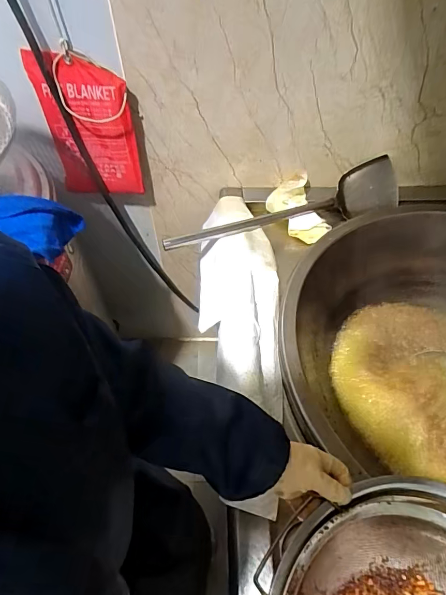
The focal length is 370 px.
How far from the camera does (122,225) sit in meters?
1.138

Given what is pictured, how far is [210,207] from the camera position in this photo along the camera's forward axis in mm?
1069

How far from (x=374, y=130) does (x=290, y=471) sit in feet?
2.494

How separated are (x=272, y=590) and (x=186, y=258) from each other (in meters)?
0.949

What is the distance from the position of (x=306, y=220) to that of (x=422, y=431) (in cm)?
51.8

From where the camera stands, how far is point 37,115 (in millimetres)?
893

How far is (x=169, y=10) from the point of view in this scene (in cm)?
72.8

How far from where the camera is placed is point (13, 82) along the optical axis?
857 millimetres

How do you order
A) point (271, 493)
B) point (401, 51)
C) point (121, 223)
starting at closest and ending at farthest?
point (271, 493), point (401, 51), point (121, 223)

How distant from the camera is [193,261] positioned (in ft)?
4.007

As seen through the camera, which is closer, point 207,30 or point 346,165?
point 207,30

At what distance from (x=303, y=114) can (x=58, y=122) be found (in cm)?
57.3

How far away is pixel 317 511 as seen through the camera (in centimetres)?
43.3

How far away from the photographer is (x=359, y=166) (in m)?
0.918

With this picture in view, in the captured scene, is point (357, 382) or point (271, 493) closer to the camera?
point (271, 493)

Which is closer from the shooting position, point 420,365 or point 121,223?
point 420,365

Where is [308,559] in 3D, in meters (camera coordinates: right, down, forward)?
(0.092, 0.284, 0.406)

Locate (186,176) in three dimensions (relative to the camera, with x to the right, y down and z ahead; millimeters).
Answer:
(-99, -328, 1009)

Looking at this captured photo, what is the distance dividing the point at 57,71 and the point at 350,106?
2.137ft

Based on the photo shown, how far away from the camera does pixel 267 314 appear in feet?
2.578

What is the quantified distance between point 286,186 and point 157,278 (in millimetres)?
552

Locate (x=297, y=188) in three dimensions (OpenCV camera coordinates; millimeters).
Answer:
(194, -283, 966)

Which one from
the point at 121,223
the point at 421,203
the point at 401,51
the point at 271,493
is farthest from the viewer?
the point at 121,223
